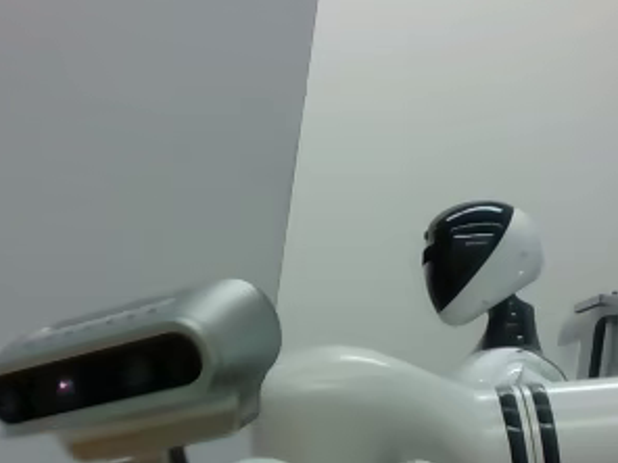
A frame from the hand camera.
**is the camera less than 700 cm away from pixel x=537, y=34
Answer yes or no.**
yes

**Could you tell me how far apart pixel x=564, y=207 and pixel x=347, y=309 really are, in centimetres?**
47.8 cm

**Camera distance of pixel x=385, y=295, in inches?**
103.7 in

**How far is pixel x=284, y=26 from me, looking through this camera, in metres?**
0.893 m

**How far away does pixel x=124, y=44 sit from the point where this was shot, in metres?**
0.889 m

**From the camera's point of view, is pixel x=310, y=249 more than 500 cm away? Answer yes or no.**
no

